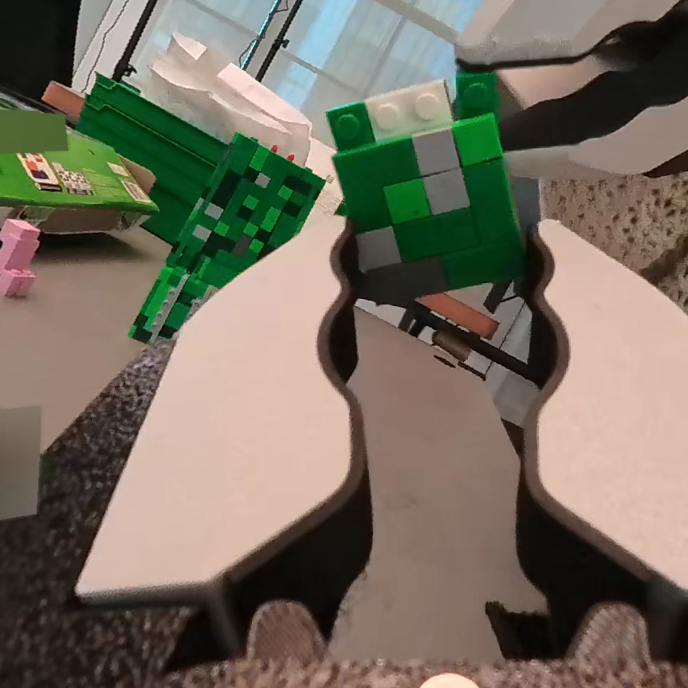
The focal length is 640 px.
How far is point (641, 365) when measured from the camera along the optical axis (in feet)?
0.28

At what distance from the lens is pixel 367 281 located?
131 mm

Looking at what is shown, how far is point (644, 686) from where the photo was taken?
52mm

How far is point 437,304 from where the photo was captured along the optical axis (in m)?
0.95

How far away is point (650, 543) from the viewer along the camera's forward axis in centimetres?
6.5

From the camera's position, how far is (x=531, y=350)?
0.349 feet
